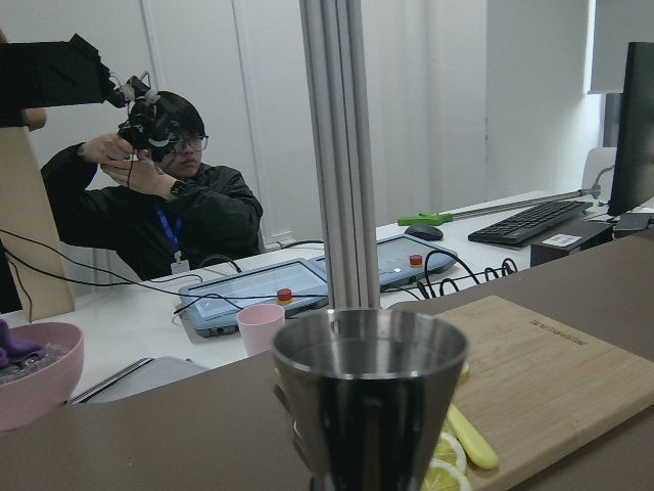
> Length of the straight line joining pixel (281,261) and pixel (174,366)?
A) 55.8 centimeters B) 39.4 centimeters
A
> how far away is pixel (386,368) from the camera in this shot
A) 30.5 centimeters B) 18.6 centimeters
B
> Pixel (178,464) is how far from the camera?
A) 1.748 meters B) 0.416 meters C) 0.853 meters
B
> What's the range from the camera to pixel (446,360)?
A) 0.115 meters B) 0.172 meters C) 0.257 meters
B
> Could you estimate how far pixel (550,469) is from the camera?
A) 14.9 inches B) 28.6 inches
A
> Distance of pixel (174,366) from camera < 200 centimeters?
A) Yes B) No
A
